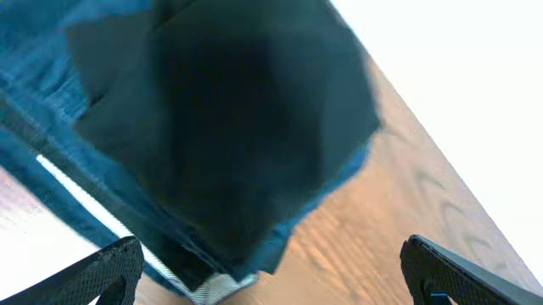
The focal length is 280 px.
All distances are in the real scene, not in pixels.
The point at (394, 13) and the point at (351, 231) are 12.8in apart.
The point at (351, 231) has a depth from the camera of 15.6in.
The z-distance from the camera to the point at (448, 263) is 2.9in.
Relative to the camera, the point at (14, 272) sits at a depth of 8.2in.
As the crow flies, the point at (254, 149) to the point at (14, 272) is 8.1in.
A string stretched from the point at (464, 202) to the point at (524, 185) would measure 4.2in.
Out of the point at (464, 202) and the point at (394, 13), the one further from the camera is the point at (464, 202).
In terms of distance to the camera, between the point at (254, 149) and the point at (524, 185) the larger belongs to the point at (524, 185).
